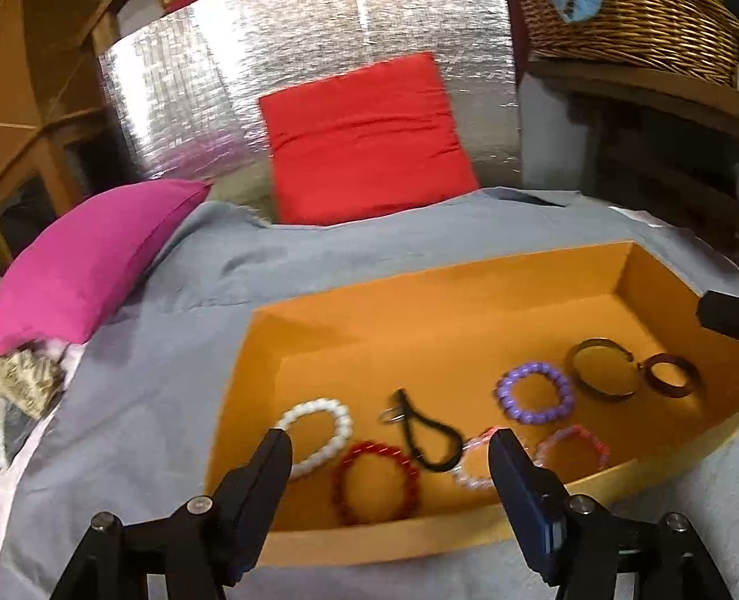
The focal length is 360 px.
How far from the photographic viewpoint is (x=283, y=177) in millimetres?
682

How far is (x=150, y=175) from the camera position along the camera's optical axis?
77.3 cm

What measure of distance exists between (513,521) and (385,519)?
12.9cm

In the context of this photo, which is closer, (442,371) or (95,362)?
(442,371)

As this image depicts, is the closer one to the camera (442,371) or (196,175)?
(442,371)

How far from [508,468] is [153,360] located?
0.424 metres

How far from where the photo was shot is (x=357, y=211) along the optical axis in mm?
640

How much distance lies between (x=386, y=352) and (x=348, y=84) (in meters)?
0.649

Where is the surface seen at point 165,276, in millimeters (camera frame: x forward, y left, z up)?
(460, 299, 42)

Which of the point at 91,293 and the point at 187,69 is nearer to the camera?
the point at 91,293

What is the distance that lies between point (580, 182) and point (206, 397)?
1.083 m

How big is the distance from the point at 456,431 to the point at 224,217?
0.483 meters

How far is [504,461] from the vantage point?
0.295 feet

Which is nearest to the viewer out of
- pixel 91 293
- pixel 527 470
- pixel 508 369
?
pixel 527 470

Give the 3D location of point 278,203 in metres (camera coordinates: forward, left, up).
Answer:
(0.687, 0.185, 0.197)

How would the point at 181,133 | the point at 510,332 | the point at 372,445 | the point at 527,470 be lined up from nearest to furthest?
the point at 527,470 < the point at 372,445 < the point at 510,332 < the point at 181,133

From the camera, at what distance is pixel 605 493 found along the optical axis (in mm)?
133

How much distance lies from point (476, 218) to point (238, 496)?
1.651 feet

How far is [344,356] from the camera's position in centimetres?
31.4

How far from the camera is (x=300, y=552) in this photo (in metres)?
0.146

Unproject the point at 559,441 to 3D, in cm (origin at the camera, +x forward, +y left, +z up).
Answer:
(19.1, -12.2, -8.9)

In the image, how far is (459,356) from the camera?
284 mm

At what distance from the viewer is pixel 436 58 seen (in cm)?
69.1
